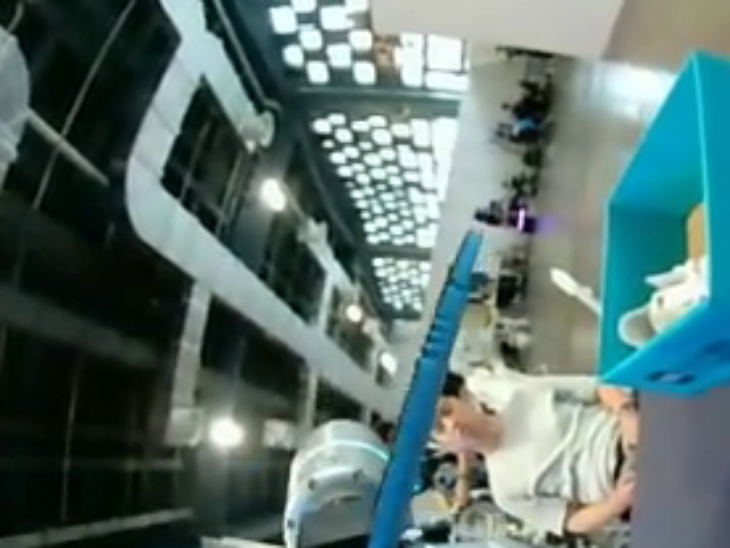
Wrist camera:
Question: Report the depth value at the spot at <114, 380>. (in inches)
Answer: 230.9 inches.

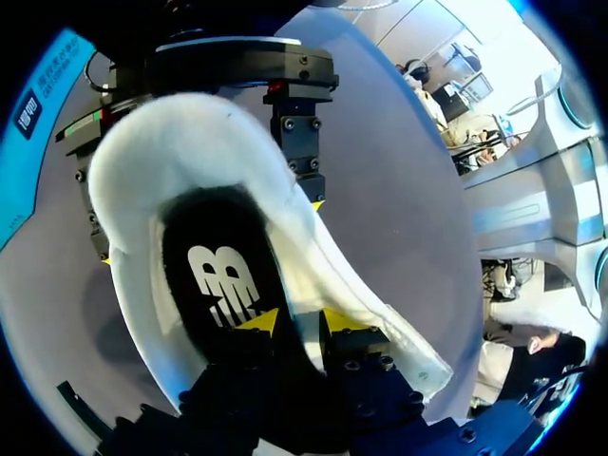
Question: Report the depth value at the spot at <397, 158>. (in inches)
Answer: 8.6 inches.

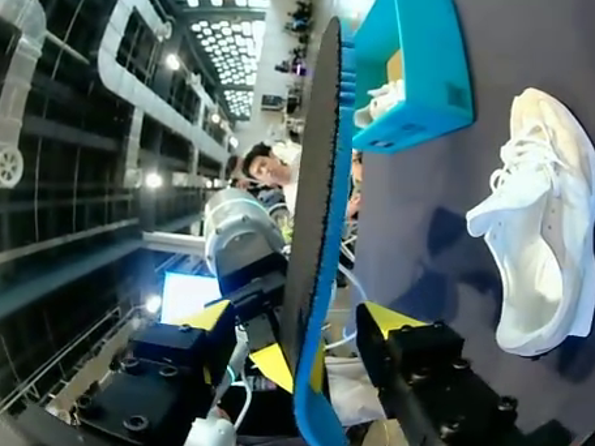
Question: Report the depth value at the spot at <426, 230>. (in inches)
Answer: 20.8 inches.

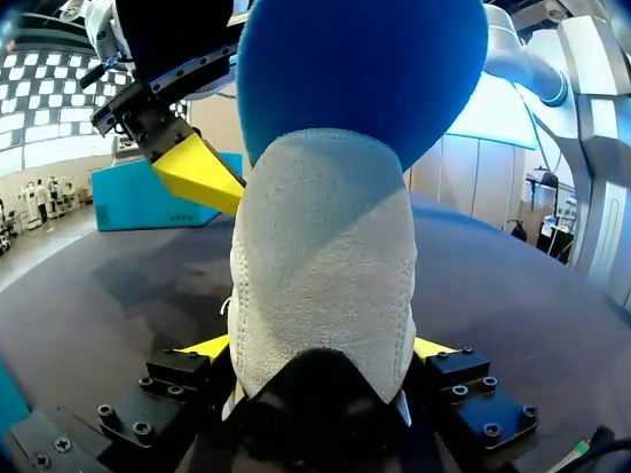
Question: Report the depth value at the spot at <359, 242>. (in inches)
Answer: 2.9 inches.

